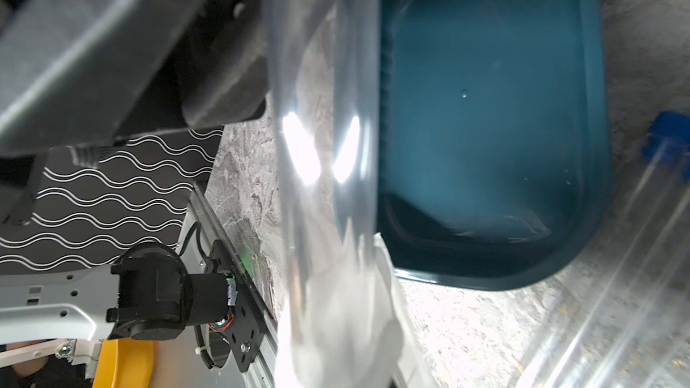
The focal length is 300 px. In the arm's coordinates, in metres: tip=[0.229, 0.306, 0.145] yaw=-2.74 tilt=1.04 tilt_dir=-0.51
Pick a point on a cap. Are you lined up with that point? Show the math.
Cap: pixel (674, 128)
Going straight down, the gripper lands at: (501, 313)
Error right in the picture: about 0.090 m
Error up in the picture: about 0.082 m
Picture right, in the arm's axes = (cos(yaw), sin(yaw)) = (cos(-2.74), sin(-2.74)) = (-0.920, -0.391)
Picture up, in the arm's axes = (-sin(yaw), cos(yaw)) = (0.391, -0.920)
Move = error right * picture right + error up * picture up = 0.090 * (-0.920, -0.391) + 0.082 * (0.391, -0.920) = (-0.051, -0.111) m
Goal = tip + move = (0.229, 0.306) + (-0.051, -0.111) = (0.178, 0.195) m
Distance to move = sqrt((-0.051)^2 + (-0.111)^2) = 0.122 m
Lined up (within 0.02 m)? 0.122 >= 0.02, so no
